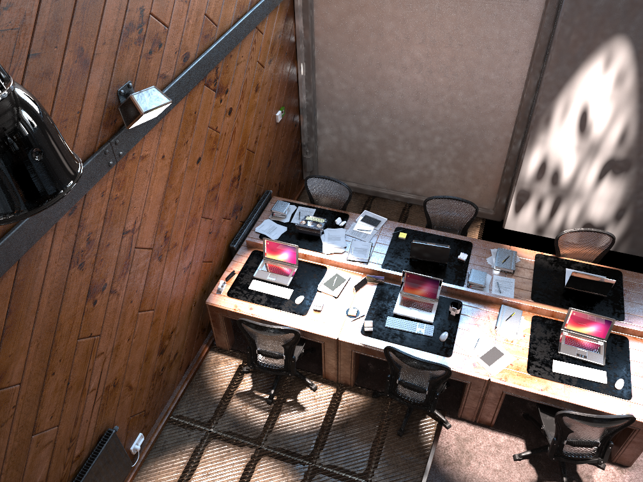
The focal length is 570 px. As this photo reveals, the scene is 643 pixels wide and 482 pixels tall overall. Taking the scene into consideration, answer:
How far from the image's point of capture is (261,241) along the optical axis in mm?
6028

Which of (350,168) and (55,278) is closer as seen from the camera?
(55,278)

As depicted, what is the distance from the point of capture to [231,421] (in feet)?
17.8

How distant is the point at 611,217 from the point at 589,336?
2020mm

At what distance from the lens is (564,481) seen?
488cm

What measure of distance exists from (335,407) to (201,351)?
4.99 feet

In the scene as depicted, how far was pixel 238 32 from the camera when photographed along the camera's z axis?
513 centimetres

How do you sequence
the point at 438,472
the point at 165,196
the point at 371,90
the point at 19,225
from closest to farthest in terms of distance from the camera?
the point at 19,225, the point at 165,196, the point at 438,472, the point at 371,90

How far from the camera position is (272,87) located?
20.6 ft

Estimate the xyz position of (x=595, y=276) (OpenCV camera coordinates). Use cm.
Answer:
(255, 33, 527)

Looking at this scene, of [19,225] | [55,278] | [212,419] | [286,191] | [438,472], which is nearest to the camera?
[19,225]

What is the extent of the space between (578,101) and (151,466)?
544 cm

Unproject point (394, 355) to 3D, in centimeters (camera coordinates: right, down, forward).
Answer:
(62, 96, 475)

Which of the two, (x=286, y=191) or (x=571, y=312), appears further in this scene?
(x=286, y=191)

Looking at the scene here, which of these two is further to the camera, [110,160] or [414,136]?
[414,136]

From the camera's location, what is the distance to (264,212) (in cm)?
650

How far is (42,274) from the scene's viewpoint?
3.49 m

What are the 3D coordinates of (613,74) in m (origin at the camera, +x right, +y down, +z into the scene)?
(2.82, -1.61, 5.47)

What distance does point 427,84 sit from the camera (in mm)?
6540

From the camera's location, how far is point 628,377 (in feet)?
15.9

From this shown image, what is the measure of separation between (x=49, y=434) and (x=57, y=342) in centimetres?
68

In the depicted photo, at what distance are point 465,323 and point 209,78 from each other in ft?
10.5

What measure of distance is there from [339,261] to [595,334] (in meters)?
2.47
